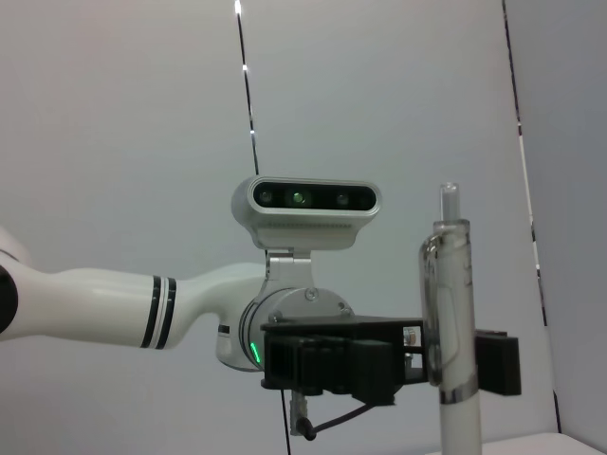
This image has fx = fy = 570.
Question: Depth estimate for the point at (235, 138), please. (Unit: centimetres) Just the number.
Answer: 82.8

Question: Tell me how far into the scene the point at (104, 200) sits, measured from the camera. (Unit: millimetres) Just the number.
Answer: 795

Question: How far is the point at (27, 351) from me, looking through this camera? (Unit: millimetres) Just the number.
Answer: 772

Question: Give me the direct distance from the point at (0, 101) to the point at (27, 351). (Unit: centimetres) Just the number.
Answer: 33.5

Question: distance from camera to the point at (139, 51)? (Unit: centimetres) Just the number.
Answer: 81.4

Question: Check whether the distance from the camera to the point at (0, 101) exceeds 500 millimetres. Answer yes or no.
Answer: Yes.

